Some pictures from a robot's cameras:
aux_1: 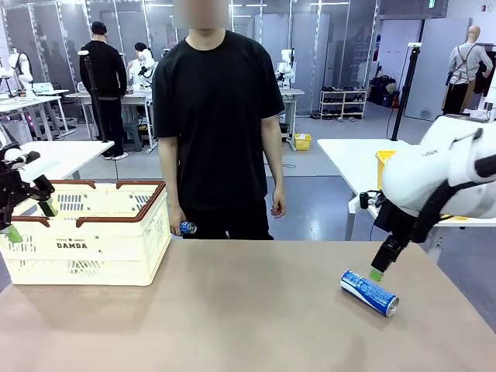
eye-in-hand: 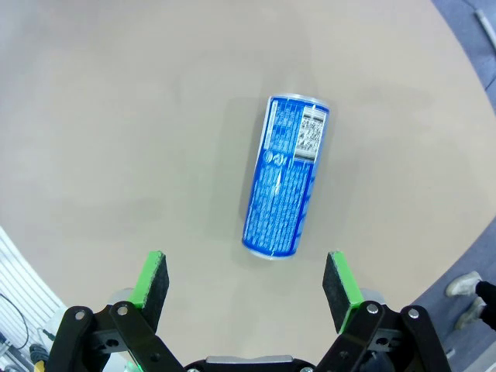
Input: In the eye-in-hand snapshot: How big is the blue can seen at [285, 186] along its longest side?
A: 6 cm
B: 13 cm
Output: B: 13 cm
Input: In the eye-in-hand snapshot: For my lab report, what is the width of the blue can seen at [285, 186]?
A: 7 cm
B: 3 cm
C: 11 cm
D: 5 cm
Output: D: 5 cm
